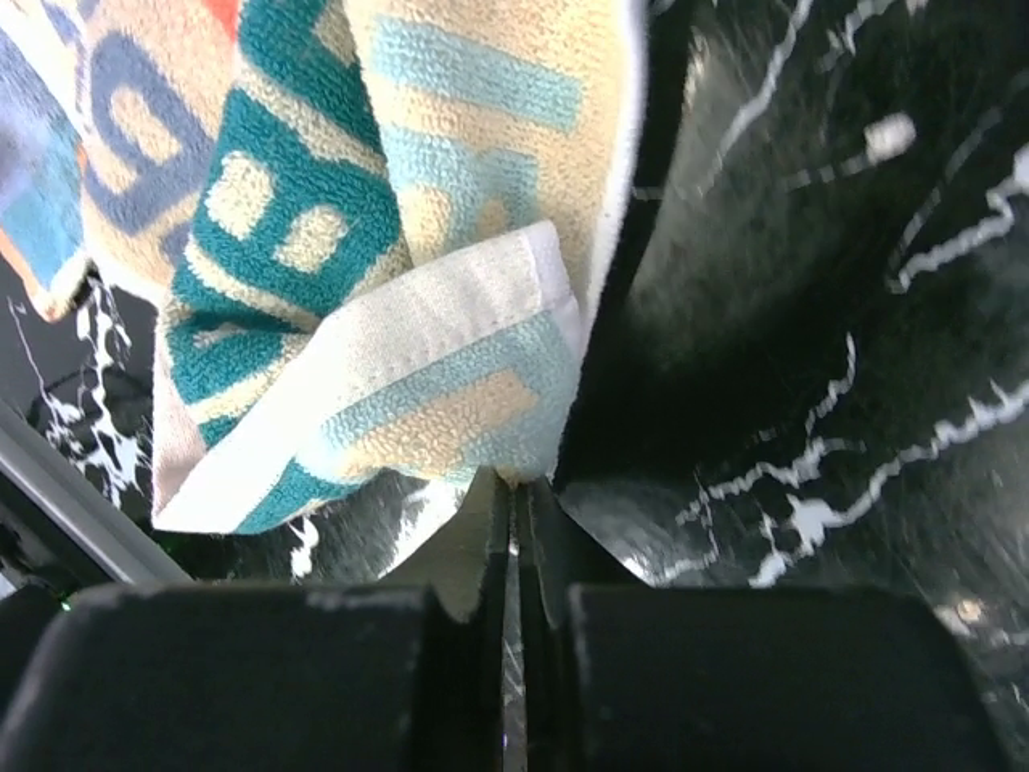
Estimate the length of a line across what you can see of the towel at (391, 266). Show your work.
Real span ≈ 8.8 cm
Endpoints: (179, 266), (606, 266)
Span in pixels = 606 - 179 = 427 px
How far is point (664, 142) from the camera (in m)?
0.111
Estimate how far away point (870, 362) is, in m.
0.109
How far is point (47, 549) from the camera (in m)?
0.295
